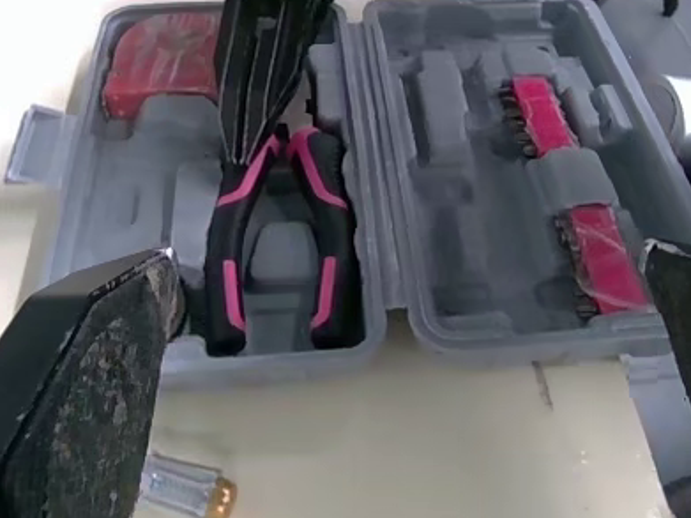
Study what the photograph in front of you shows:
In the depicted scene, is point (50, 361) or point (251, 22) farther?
point (251, 22)

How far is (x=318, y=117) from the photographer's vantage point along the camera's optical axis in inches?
11.33

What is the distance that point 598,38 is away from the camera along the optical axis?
12.59 inches

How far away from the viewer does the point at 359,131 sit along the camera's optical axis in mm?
277

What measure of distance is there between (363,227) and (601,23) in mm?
171

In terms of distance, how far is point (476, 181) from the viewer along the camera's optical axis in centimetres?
27.8

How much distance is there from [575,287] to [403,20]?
0.161 meters

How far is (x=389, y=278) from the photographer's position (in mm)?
240

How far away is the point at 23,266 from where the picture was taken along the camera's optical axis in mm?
255

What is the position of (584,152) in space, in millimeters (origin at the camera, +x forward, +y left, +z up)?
(275, -96, 43)

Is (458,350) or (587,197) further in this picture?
(587,197)

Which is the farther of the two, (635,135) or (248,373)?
(635,135)

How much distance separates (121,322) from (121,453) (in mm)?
15

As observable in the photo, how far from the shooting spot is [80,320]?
0.071 m

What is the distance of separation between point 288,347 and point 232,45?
0.113m

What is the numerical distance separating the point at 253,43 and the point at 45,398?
21.5cm

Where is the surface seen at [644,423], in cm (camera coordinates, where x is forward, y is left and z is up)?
(24.0, -10.2, -5.6)

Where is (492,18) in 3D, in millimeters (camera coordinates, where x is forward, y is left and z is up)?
(337, -73, 120)

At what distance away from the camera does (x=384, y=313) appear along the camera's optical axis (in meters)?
0.234

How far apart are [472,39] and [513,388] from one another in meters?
0.179

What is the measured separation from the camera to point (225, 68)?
258 mm

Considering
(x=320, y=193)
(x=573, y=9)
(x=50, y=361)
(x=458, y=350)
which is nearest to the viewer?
(x=50, y=361)

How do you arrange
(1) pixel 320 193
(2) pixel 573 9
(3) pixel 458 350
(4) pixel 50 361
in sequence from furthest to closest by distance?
(2) pixel 573 9, (1) pixel 320 193, (3) pixel 458 350, (4) pixel 50 361
